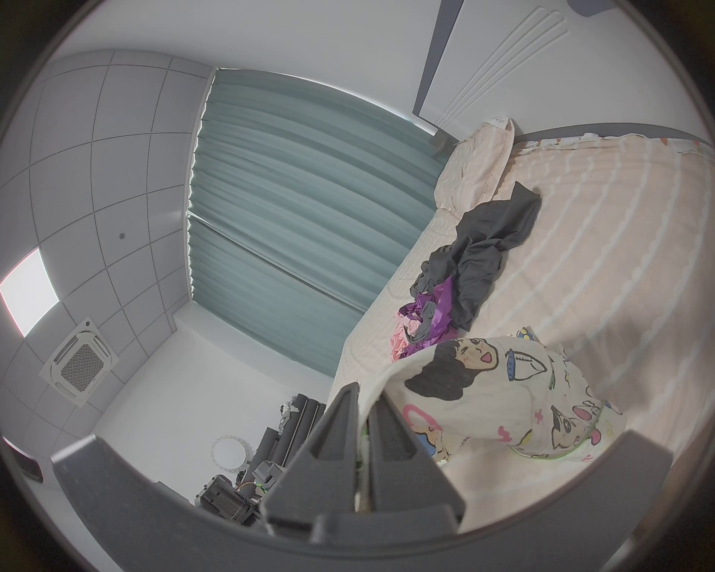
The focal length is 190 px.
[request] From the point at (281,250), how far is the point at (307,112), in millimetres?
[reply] It comes to 1333 mm.
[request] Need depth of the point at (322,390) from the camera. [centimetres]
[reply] Approximately 280.9 cm.
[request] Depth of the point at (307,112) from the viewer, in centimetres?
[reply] Its depth is about 123.4 cm.
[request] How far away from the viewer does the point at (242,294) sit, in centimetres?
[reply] Maybe 239.2 cm.
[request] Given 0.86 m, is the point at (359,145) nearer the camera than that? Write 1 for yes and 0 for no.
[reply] 0
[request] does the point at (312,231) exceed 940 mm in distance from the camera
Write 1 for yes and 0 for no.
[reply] 1
